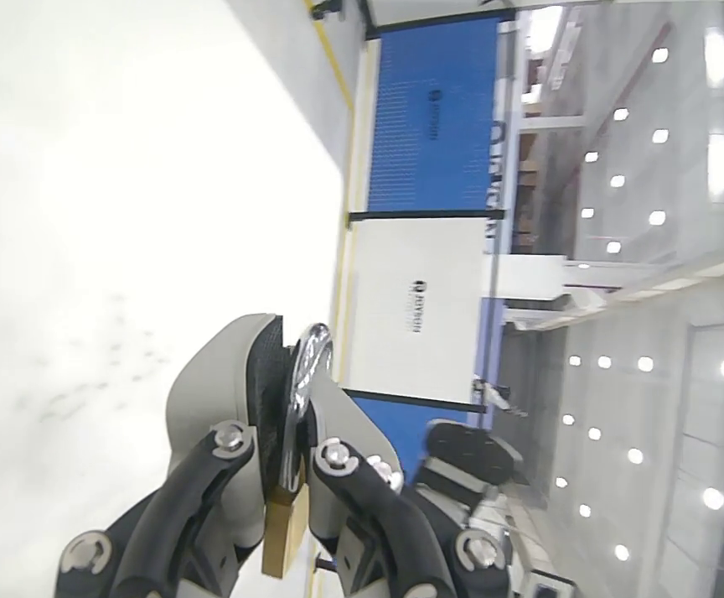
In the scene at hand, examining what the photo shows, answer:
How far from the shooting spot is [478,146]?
138.02 inches

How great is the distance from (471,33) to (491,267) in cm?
185.8

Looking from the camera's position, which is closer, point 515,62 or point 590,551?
point 515,62

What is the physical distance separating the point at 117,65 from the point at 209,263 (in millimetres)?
146

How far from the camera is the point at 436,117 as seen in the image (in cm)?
358.3

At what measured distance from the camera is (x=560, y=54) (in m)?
5.08

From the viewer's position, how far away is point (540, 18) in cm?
398.4

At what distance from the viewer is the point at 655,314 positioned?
4.97 m

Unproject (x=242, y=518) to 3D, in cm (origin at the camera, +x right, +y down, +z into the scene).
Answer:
(-2.7, 5.1, 8.4)

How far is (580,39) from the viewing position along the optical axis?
5120mm

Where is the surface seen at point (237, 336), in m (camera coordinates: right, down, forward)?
(-0.034, 0.010, 0.107)

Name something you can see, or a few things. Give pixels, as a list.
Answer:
- brass padlock [287,527]

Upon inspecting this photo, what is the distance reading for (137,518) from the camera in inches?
2.76

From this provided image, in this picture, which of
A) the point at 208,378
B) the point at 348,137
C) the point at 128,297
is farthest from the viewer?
the point at 348,137

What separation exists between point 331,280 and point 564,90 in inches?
227.94

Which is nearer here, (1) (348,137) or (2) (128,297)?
(2) (128,297)

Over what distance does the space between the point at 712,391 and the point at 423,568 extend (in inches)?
210.58

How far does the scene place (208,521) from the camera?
2.79 inches
